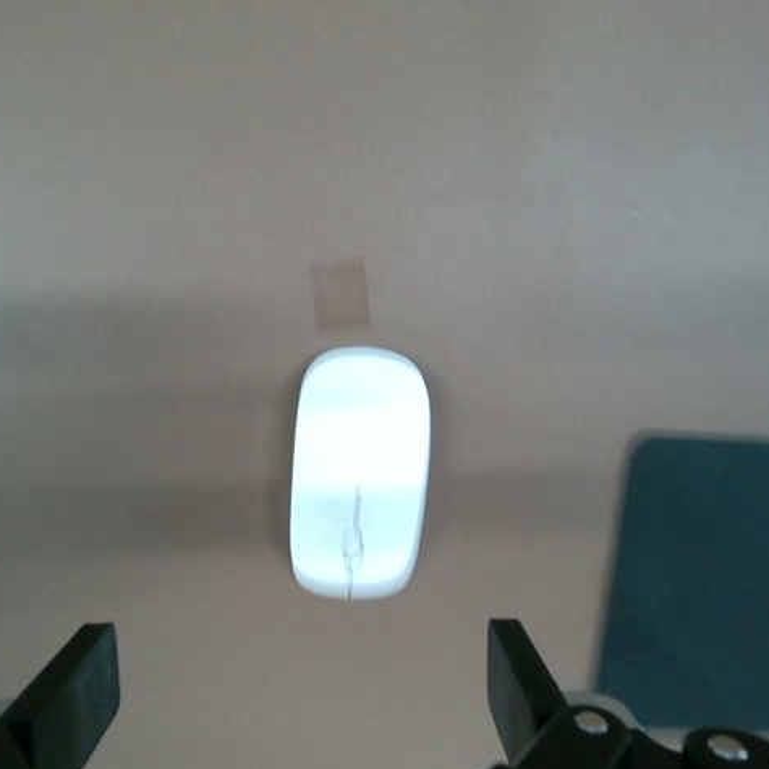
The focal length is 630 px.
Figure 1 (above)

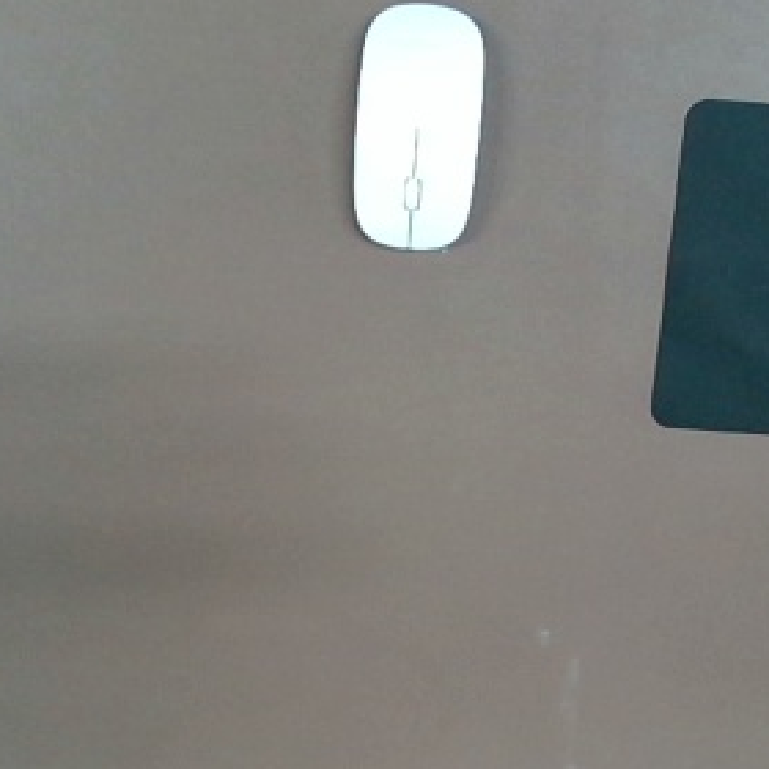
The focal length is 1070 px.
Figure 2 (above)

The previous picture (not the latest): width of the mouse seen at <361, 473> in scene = 6.1 centimeters
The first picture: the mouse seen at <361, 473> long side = 11.7 centimeters
